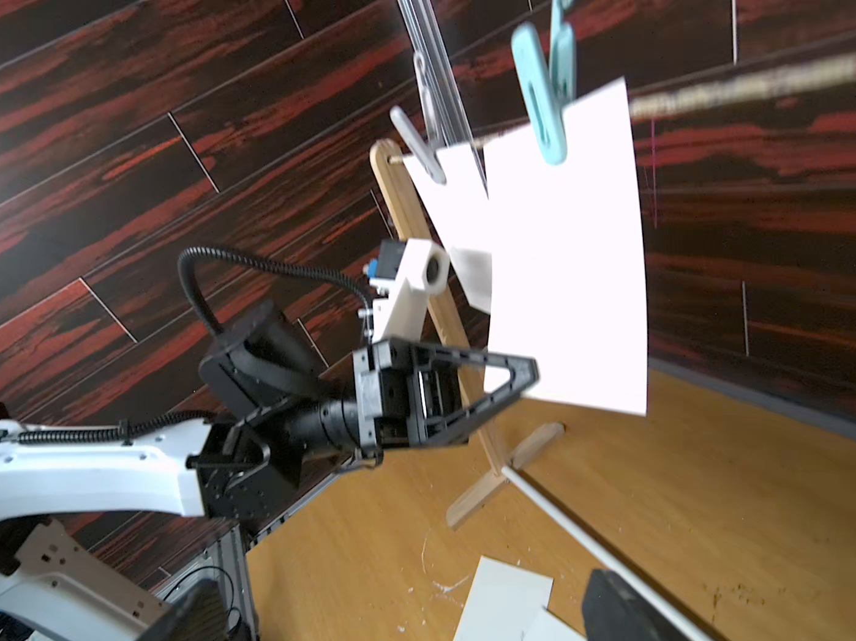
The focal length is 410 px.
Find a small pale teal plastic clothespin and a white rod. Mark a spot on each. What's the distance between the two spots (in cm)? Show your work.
Small pale teal plastic clothespin: pixel (546, 82), depth: about 18.3 cm
White rod: pixel (550, 508), depth: about 53.4 cm
Difference across the image: about 32.1 cm
Depth difference = 53.4 - 18.3 = 35.1 cm
Straight-line distance = sqrt(difference across the image^2 + depth difference^2) = sqrt(32.1^2 + 35.1^2) = 47.6 cm
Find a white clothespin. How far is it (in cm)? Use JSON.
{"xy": [419, 146], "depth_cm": 29.9}
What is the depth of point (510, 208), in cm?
25.1
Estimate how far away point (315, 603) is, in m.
0.61
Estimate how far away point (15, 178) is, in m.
0.55
